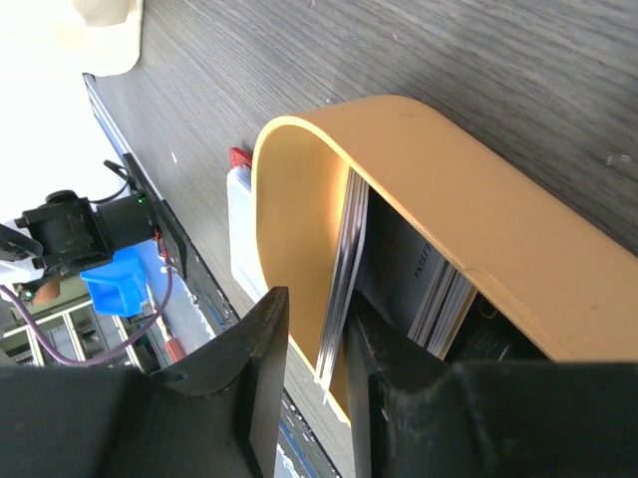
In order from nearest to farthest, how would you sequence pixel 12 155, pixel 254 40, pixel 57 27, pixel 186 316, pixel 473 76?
1. pixel 473 76
2. pixel 254 40
3. pixel 57 27
4. pixel 186 316
5. pixel 12 155

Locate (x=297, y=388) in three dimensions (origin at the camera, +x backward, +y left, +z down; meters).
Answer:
(-0.339, 0.017, 0.119)

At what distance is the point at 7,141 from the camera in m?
0.694

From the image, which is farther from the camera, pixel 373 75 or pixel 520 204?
pixel 373 75

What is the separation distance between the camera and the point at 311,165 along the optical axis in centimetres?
15.3

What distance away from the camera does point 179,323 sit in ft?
2.540

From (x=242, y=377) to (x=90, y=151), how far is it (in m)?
0.844

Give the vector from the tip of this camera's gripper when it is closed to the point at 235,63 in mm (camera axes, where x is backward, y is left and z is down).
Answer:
(-80, 42, -113)

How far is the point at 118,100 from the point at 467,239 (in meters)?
0.555

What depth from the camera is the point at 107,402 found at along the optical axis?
3.3 cm

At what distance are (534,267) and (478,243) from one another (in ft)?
0.036

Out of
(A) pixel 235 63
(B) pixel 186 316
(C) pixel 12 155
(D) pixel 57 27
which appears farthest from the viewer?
(C) pixel 12 155

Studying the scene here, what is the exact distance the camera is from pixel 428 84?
0.127 m

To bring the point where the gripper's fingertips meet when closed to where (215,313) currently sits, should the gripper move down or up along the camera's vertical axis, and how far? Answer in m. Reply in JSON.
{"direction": "down", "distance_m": 0.065}

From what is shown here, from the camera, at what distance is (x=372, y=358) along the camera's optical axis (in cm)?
8.3

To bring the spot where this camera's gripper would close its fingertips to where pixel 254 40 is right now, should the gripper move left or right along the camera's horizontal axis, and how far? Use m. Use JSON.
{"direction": "left", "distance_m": 0.028}

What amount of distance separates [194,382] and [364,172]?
0.063 m

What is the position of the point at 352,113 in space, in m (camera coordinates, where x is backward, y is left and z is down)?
(-0.112, -0.009, -0.033)

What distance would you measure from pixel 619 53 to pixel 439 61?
47mm

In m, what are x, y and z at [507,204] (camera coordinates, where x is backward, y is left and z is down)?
(-0.092, -0.040, -0.007)

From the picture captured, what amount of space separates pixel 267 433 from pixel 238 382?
1.03 inches

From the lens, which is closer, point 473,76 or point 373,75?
point 473,76

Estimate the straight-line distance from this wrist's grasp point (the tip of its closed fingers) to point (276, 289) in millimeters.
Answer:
16

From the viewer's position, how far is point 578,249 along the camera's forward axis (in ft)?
0.279

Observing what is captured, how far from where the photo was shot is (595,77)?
0.293 feet

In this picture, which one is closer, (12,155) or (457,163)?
(457,163)

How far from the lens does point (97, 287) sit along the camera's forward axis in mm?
954
